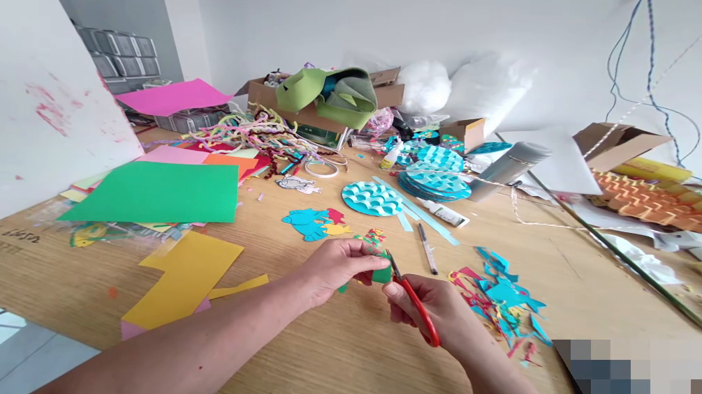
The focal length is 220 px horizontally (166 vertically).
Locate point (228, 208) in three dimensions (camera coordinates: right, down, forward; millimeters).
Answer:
(-220, 29, 365)

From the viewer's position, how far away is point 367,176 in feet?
1.98

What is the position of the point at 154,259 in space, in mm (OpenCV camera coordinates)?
(-276, 118, 272)

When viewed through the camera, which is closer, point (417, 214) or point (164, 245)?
point (164, 245)

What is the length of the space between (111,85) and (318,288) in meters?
0.87

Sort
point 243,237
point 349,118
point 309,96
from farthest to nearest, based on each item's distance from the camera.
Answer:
point 349,118 > point 309,96 > point 243,237

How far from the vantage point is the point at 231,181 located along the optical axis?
1.356ft

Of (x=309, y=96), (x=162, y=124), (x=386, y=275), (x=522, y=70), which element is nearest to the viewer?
(x=386, y=275)

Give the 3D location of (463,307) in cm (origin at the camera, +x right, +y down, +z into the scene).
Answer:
(10.8, 14.6, 25.1)

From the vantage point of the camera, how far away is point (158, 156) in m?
0.42

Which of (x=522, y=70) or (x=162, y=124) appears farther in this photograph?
(x=522, y=70)

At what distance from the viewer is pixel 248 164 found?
0.48 metres

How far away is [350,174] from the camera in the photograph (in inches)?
23.13

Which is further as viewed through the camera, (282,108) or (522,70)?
(522,70)

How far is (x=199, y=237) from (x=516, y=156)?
0.66 meters

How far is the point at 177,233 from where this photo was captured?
30.6cm

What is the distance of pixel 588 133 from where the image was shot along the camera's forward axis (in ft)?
3.07

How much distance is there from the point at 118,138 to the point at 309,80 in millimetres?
408

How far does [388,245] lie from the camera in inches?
16.58

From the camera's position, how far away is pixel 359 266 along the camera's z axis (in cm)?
24.7

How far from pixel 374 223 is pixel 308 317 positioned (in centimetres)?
24.1

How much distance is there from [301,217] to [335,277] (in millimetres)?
203

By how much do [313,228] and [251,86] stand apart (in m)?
0.54
